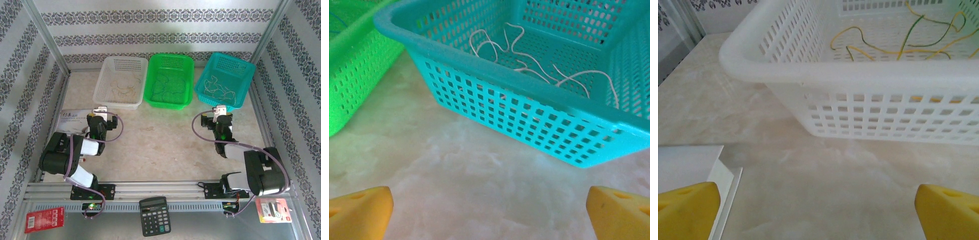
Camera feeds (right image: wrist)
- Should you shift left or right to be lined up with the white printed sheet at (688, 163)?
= left
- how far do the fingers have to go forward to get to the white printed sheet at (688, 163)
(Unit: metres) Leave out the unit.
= 0.048
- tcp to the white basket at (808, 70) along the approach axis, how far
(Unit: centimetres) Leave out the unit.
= 2.4
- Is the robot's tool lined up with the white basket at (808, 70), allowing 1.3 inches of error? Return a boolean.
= false
